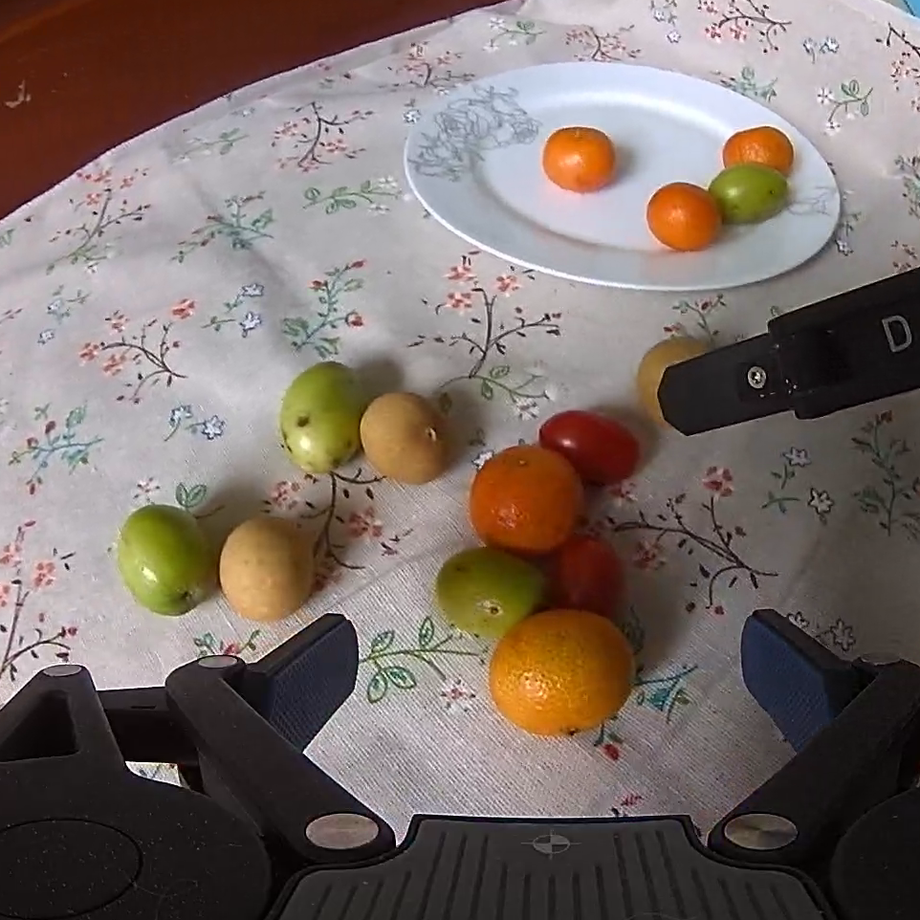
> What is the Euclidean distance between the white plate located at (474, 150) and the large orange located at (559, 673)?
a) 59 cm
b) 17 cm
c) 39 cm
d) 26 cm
d)
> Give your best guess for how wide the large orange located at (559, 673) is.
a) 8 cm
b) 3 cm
b)
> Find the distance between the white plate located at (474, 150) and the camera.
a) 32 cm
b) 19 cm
a)
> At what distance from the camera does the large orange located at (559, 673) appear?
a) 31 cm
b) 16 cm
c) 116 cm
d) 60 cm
b)
